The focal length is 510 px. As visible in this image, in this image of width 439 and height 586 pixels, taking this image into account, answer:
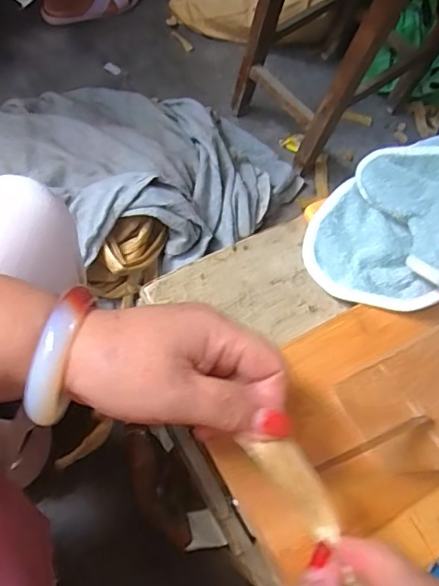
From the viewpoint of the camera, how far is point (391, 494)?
34.5 centimetres

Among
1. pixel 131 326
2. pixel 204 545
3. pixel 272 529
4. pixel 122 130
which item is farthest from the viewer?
pixel 122 130

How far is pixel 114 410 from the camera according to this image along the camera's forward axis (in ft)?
0.804

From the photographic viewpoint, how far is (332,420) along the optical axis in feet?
1.146

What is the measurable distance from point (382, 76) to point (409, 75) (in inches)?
7.81

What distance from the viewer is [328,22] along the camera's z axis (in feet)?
3.442

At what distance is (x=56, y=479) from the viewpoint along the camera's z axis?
751 mm

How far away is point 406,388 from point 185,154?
67.5 centimetres

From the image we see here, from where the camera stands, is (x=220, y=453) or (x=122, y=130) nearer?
(x=220, y=453)

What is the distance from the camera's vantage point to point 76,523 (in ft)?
2.469

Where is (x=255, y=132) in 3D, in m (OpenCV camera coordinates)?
(0.072, -0.340, 1.048)

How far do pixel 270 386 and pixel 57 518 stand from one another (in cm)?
59.9

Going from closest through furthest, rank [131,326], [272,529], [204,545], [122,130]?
[131,326]
[272,529]
[204,545]
[122,130]

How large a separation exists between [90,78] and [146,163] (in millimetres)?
378

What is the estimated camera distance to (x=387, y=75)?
0.883m

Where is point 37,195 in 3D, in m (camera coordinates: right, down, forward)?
(-0.150, -0.081, 0.398)

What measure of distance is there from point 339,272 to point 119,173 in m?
0.498

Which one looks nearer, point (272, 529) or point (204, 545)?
point (272, 529)

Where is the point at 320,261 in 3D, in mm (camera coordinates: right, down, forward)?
(75, -28, 412)

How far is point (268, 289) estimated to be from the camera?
0.405 meters

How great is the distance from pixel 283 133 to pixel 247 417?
0.898 metres

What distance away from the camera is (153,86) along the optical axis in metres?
1.070
